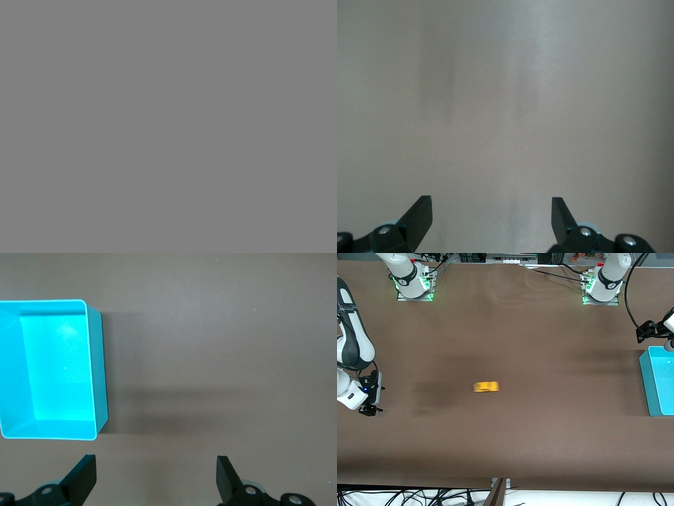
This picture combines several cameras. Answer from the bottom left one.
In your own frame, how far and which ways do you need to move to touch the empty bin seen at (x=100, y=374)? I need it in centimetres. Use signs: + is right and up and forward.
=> [-16.6, +5.0, +35.3]
